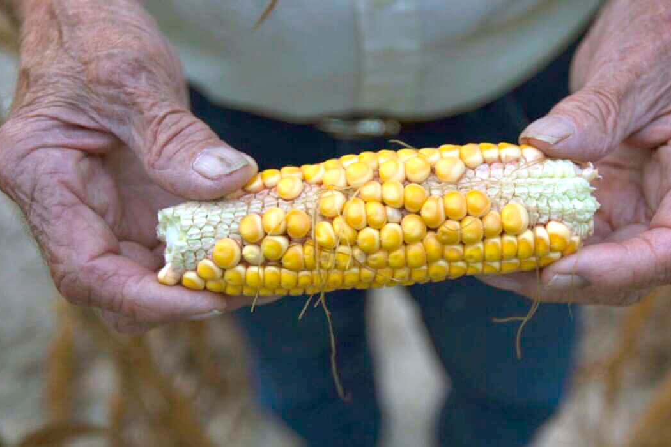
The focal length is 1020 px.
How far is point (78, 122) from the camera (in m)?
0.38
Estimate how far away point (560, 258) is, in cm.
38.2
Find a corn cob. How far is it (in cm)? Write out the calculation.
Position in the image: (381, 222)
Edge pixels: (166, 247), (592, 198)
Apparent size = √((592 - 166)² + (247 - 198)²) = 429 px
True size ≈ 15.7 cm
Distance from the camera = focal length × true size / apparent size = 1020 × 15.7 / 429 = 37.3 cm
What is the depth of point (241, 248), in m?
0.37
